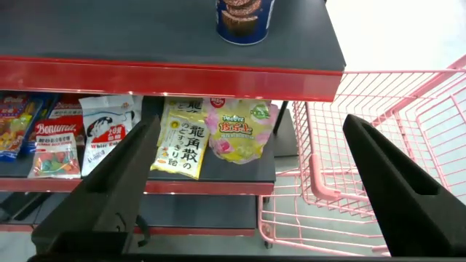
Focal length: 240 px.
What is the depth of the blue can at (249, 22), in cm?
28.2
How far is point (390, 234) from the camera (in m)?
0.086
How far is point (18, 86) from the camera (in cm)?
27.7
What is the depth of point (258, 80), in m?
0.284
